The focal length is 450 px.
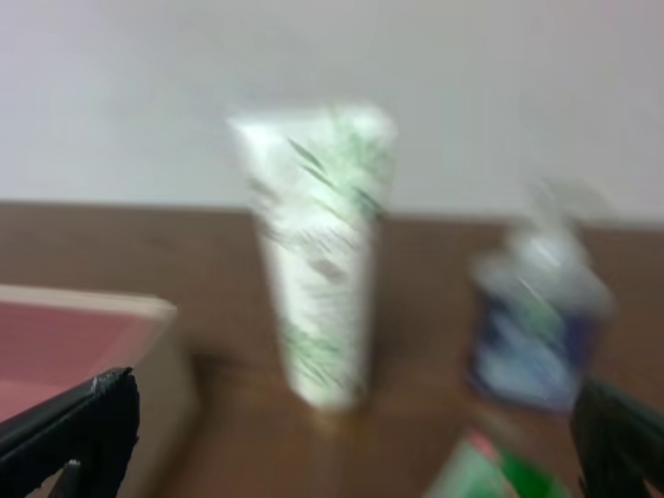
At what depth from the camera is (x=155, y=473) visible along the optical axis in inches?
11.21

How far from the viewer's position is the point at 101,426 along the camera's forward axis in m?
0.087

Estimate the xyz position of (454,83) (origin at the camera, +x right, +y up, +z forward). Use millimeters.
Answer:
(149, 200, 536)

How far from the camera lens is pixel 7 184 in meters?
0.733

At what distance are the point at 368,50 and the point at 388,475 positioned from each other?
1.511 ft

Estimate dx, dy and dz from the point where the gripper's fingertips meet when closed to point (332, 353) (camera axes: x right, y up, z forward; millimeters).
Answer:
(-3, -32, 190)

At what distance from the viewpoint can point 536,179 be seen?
0.571 m

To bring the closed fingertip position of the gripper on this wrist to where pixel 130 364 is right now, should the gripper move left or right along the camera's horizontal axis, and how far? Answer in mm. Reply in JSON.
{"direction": "left", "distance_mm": 116}

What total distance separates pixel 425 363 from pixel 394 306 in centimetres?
8.2

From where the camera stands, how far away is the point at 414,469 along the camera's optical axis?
278mm

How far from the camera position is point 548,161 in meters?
0.558

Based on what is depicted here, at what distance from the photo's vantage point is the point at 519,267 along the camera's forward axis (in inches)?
10.79

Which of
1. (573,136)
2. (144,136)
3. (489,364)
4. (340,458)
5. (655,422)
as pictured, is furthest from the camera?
(144,136)

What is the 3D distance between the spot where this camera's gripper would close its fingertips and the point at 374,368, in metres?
0.272

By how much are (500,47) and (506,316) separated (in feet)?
1.204

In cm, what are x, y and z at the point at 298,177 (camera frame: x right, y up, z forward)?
(-1.7, 3.7, 23.5)

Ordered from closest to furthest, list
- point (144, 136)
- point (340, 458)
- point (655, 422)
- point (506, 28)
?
point (655, 422), point (340, 458), point (506, 28), point (144, 136)

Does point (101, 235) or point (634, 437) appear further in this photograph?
point (101, 235)

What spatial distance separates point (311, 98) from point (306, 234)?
377 mm

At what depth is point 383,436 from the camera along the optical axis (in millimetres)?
301

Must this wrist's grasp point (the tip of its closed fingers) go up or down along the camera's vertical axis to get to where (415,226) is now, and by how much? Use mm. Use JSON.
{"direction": "up", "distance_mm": 64}

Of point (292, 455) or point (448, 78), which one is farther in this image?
point (448, 78)

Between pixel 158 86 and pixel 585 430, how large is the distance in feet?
2.118

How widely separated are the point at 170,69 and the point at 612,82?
1.793 ft

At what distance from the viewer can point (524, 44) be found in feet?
1.654

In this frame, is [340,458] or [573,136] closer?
[340,458]

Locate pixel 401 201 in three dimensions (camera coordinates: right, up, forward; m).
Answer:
(0.098, 0.066, 0.619)
